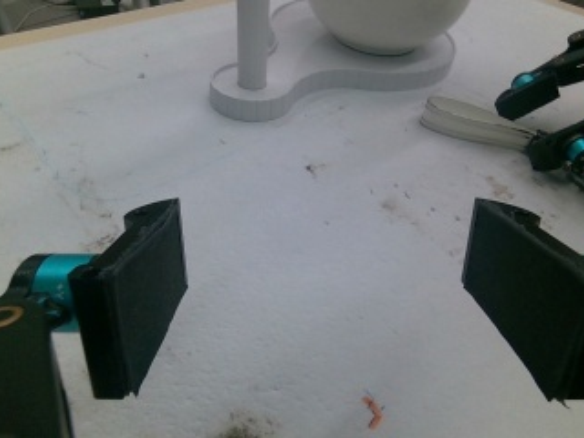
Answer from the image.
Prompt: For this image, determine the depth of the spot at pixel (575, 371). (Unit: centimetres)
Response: about 7.1 centimetres

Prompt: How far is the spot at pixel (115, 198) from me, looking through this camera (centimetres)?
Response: about 20.9 centimetres

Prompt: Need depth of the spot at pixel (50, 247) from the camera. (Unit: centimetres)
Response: about 18.4 centimetres

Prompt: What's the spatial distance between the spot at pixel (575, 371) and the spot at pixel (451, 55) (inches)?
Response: about 13.1 inches

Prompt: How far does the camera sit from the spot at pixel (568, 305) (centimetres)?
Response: about 7.2 centimetres

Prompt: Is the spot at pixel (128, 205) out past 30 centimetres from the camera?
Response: no

